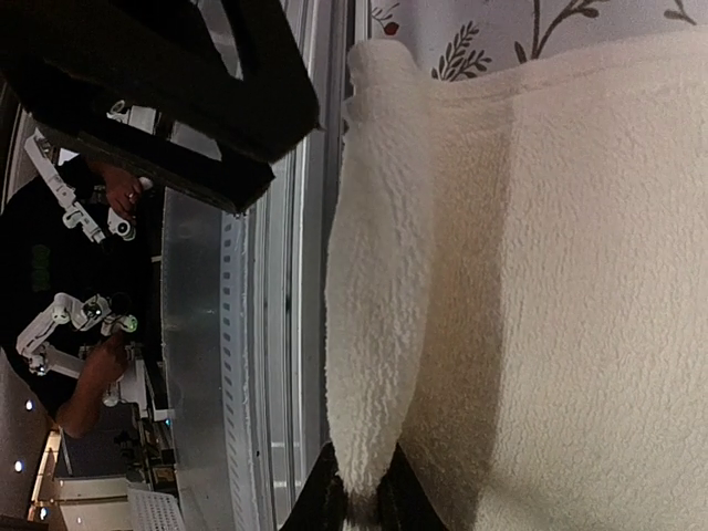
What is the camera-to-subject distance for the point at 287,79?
6.4 centimetres

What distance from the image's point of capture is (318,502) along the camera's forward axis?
0.210 ft

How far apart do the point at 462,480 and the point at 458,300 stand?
46mm

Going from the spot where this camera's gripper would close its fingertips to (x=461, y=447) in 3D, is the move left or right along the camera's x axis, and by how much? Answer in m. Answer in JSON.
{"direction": "right", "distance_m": 0.025}

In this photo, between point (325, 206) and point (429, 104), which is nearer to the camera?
point (429, 104)

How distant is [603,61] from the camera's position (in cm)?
6.3

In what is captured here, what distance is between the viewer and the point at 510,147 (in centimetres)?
7.9

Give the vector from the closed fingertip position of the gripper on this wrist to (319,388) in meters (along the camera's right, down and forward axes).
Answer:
(-0.019, 0.007, 0.077)

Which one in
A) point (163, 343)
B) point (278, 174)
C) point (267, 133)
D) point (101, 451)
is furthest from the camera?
point (101, 451)

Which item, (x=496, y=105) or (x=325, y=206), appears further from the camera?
(x=325, y=206)

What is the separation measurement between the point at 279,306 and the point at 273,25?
0.145 meters

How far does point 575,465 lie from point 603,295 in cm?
3.8

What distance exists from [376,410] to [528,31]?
0.322 feet

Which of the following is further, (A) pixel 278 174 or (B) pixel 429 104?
(A) pixel 278 174

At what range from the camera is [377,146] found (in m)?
0.081

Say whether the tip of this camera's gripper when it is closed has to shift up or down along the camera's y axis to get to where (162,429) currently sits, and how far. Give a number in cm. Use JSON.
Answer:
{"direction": "down", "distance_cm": 28.1}

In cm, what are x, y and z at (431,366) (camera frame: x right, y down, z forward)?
(1.9, 2.6, 9.2)

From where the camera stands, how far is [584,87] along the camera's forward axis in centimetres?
6.7

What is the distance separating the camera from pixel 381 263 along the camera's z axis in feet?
0.254

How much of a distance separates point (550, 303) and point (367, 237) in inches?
1.64

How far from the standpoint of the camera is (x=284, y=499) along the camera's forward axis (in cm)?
18.5

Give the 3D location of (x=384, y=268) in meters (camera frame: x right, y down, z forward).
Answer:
(0.006, 0.001, 0.077)

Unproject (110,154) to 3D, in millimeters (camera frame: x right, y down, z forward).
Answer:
(-69, -30, 87)

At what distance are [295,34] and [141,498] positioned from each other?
84.0cm

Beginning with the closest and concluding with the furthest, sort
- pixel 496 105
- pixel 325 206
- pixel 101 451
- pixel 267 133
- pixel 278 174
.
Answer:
1. pixel 267 133
2. pixel 496 105
3. pixel 325 206
4. pixel 278 174
5. pixel 101 451

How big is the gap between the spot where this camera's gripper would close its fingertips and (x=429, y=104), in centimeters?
9.8

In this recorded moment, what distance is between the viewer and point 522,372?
0.074m
